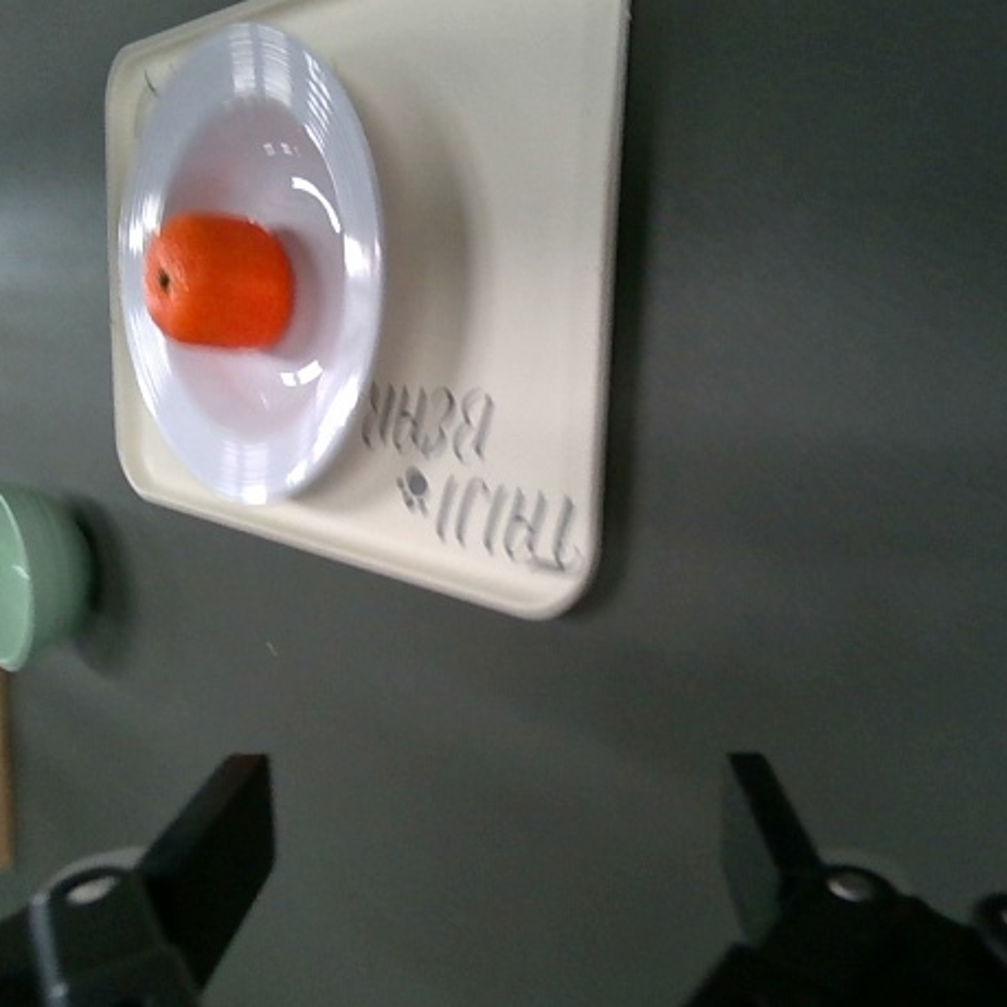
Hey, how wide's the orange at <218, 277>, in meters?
Roughly 0.068 meters.
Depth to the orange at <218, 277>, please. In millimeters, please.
Roughly 395 millimeters.
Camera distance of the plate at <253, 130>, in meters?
Roughly 0.426 meters.
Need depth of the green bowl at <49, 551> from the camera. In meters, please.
Roughly 0.582 meters.
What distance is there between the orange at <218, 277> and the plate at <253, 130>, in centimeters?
Roughly 8.8 centimeters.
